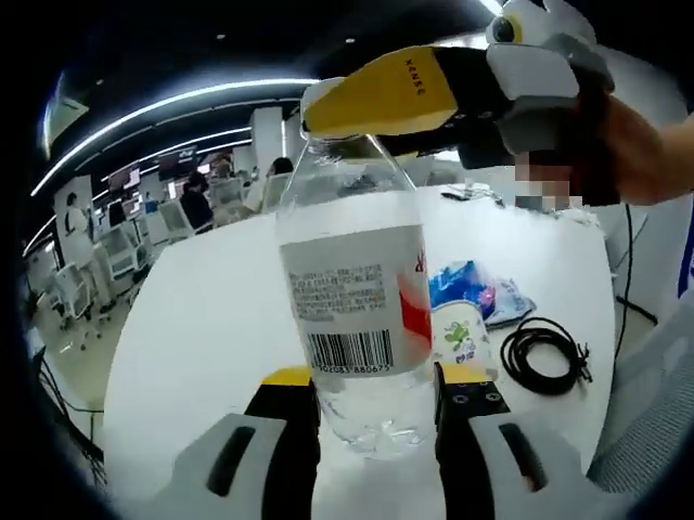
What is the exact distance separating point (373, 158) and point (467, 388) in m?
0.095

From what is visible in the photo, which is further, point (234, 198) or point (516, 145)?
point (234, 198)

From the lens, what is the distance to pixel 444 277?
12.59 inches

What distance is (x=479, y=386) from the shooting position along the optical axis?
0.254ft

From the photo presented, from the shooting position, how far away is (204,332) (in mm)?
278

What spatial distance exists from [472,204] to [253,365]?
1033mm

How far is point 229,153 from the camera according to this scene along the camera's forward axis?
4.633 metres

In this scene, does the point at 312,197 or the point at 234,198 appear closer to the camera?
the point at 312,197

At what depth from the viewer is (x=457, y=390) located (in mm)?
77

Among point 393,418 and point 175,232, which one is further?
point 175,232

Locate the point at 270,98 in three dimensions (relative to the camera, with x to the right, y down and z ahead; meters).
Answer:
(-2.254, -3.857, 3.786)

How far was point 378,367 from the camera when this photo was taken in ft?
0.254

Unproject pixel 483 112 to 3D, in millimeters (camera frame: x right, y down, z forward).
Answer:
(35, -48, 52)

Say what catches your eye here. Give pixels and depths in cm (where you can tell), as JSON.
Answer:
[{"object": "wide white worktop", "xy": [206, 336], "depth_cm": 27.1}, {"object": "green design", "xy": [463, 334], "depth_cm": 19.1}, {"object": "blue-and-white plastic packet", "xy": [468, 290], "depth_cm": 30.6}, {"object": "coiled black cable", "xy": [542, 355]}]

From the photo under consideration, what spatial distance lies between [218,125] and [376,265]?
21.581ft

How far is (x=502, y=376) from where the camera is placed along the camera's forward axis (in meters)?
0.202

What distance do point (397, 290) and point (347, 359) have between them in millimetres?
30

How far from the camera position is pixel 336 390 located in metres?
0.082
